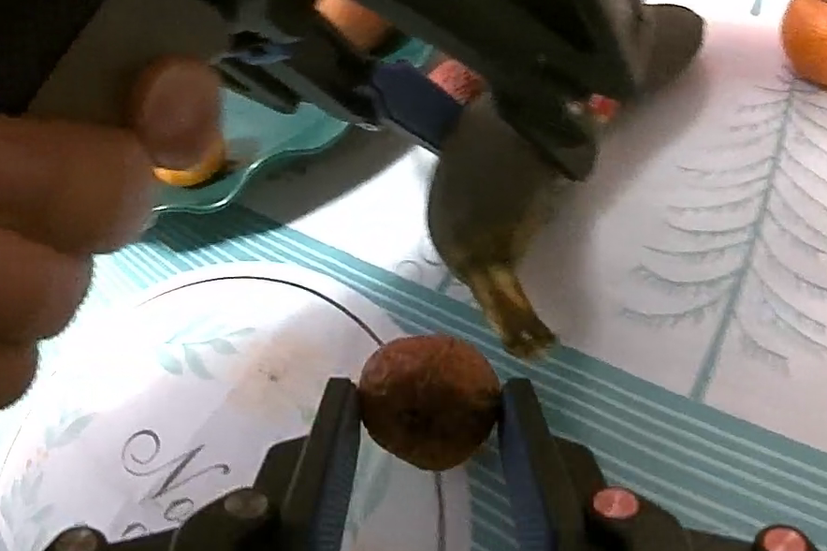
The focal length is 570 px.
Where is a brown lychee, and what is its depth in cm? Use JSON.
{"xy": [430, 403], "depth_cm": 11.2}
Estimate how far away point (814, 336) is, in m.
0.119
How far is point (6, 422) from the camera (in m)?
0.193
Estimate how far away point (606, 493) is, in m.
0.077
